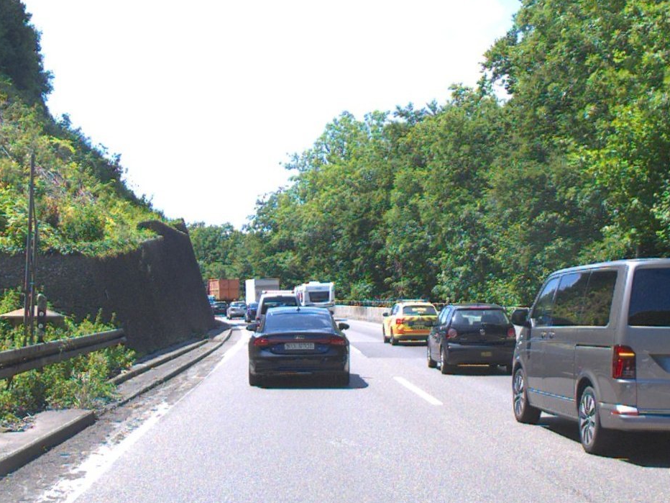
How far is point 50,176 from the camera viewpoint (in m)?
46.9

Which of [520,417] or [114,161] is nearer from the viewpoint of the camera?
[520,417]

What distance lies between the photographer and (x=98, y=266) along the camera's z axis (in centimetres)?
2595

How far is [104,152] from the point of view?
64090mm

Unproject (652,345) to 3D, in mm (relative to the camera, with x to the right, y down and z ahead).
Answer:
(2946, 827, 10846)

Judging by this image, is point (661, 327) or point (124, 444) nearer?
point (661, 327)

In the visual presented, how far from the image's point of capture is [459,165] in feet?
236

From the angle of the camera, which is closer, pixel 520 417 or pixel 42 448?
pixel 42 448

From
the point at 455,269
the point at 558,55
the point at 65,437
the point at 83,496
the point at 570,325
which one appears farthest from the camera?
the point at 455,269

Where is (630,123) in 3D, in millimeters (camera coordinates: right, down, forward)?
(8414, -3457, 33447)

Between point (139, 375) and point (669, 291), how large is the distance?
14.1m

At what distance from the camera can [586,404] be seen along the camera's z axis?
41.1ft

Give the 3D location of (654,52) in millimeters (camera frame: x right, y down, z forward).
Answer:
(8255, -4877, 30472)

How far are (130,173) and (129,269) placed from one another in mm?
33808

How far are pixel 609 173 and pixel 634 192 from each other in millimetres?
965

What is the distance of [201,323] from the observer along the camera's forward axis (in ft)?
169

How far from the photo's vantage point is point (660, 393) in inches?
424

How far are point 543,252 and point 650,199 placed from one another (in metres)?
24.0

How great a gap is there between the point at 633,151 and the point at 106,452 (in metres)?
25.4

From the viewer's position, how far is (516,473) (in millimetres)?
10644

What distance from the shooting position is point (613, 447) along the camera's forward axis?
37.1 ft

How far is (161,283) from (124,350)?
16237mm

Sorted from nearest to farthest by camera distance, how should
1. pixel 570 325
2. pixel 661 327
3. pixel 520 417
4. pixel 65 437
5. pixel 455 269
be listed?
pixel 661 327
pixel 65 437
pixel 570 325
pixel 520 417
pixel 455 269
